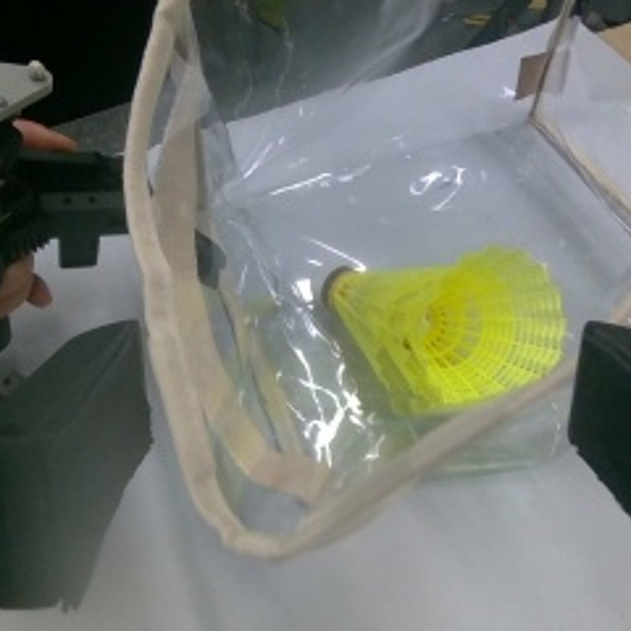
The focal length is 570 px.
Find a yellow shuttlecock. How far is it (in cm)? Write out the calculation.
Pixel: (456, 327)
Edges: (358, 345), (563, 316)
Apparent size = sqrt((563 - 358)**2 + (345 - 316)**2) = 207 px
Real size ~ 9.5 cm
Distance = focal length * real size / apparent size = 570 * 9.5 / 207 = 26.2 cm
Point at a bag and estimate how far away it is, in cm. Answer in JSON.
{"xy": [403, 206], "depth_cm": 36.4}
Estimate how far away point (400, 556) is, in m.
0.256
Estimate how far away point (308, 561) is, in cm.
25.8
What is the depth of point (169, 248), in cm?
20.9
